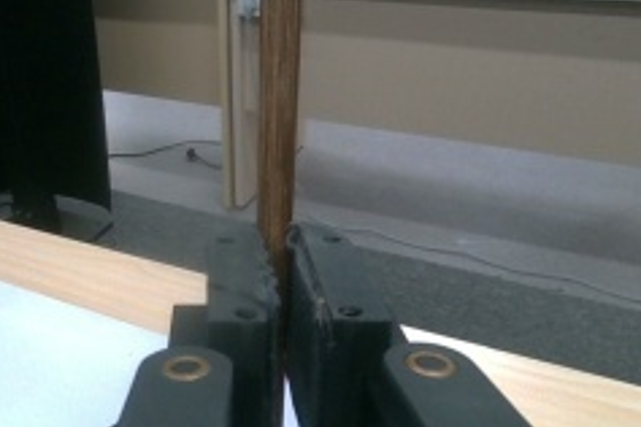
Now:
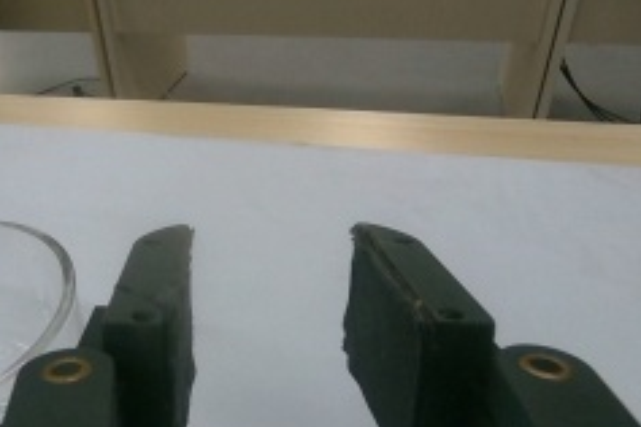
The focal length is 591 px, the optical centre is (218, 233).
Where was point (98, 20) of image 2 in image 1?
[230, 97]
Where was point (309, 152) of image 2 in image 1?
out of view
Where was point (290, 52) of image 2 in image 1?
[411, 136]
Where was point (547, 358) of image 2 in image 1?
on the gripper
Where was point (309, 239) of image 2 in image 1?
out of view
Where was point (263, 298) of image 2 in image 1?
out of view
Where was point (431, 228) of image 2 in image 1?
out of view
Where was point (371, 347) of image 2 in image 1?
on the gripper
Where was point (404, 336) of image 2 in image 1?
on the gripper
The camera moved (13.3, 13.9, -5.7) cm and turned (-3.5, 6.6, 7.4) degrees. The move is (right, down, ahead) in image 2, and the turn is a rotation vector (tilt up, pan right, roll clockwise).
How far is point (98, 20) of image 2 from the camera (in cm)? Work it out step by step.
In image 1: (230, 97)
Lens distortion: small
With the camera's turn undone = (230, 97) rotated by (3.5, -6.6, -7.4) degrees = (141, 62)
Disparity in x = 141 − 98 = 43 px
Pixels from centre = 141 − 218 = -77 px
Depth = (focal length × move right − pixels from centre × move ahead) ÷ disparity = (591 × 13.3 − (-77) × (-5.7)) ÷ 43 = (7860.3 − 438.9) ÷ 43 = 7421.4 ÷ 43 = 172.6 cm
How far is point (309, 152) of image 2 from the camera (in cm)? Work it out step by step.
In image 1: out of view, so can't triangulate
Depth ≈ 36.3 cm
